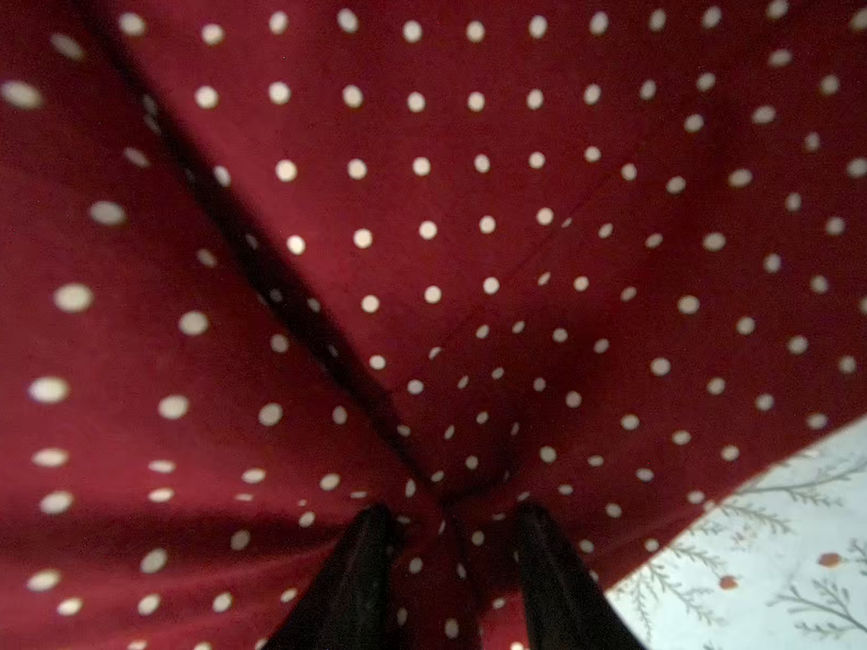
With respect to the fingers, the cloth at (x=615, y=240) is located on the right.
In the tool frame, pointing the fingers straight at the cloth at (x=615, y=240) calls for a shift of 3.8 cm right and 6.4 cm up.
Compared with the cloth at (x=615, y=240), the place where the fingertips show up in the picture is lower.
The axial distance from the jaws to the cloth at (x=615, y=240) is 2.7 cm.
